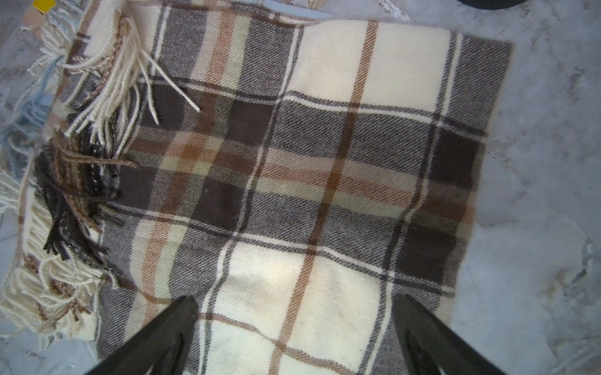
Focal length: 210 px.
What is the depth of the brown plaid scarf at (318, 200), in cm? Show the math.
Physical span ≈ 37.5 cm
Endpoints: (79, 171), (473, 220)
Span in the image = √((473 - 79)² + (220 - 171)²) = 397 px
Distance from the camera = focal length · physical span / span in the image = 210 · 37.5 / 397 = 19.8 cm
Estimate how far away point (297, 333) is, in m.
0.183
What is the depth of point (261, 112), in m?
0.208
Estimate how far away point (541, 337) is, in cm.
18.8
